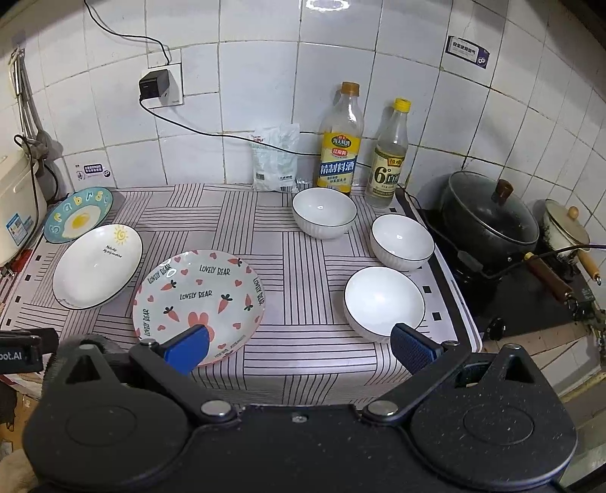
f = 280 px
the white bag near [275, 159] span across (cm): 9.4
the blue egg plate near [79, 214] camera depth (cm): 52.8
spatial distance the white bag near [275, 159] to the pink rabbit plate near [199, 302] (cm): 32.9
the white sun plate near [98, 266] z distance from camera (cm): 44.2
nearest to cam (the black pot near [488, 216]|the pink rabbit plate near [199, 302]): pink rabbit plate
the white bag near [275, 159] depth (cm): 56.0
